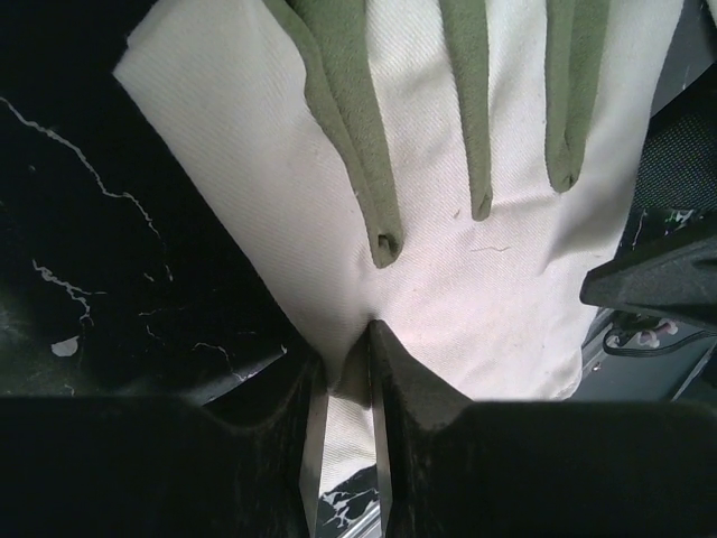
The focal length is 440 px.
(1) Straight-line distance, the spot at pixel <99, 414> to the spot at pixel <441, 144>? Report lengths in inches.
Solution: 4.1 in.
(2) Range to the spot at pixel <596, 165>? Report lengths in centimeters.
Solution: 15.1 cm.
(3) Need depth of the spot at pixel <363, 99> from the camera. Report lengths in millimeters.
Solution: 100 mm.
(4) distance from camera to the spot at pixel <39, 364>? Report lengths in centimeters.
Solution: 10.0 cm.
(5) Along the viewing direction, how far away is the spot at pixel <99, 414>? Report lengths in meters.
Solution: 0.034 m.
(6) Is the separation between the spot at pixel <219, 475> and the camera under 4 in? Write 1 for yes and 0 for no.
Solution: 1
